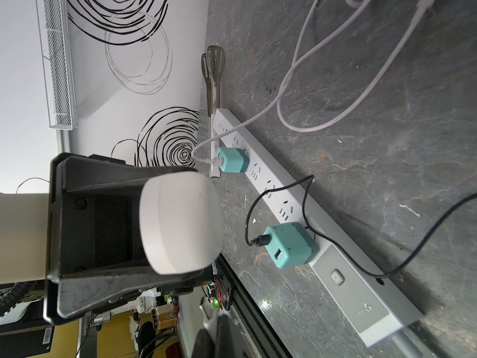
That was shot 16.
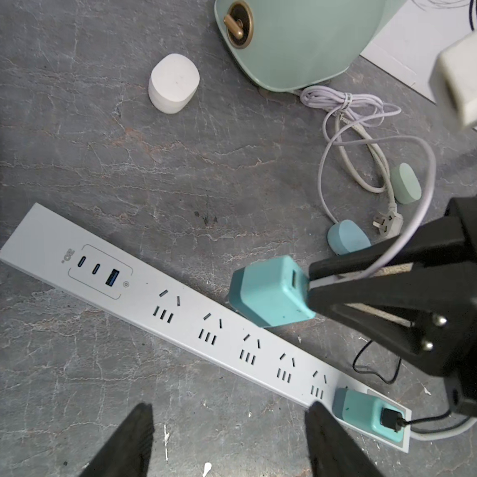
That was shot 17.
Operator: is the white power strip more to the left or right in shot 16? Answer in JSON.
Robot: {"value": "right"}
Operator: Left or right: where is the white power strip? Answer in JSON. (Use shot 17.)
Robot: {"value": "left"}
